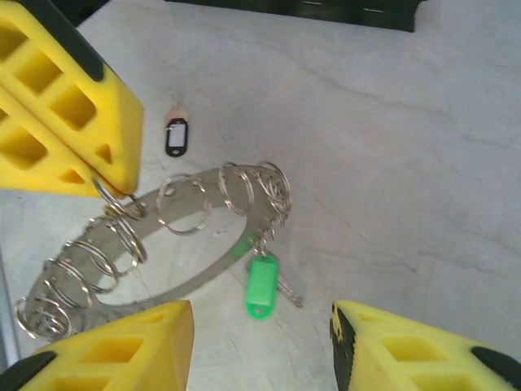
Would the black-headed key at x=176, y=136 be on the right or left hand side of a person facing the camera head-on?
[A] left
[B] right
B

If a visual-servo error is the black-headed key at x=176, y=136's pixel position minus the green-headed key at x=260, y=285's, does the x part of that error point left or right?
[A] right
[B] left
B

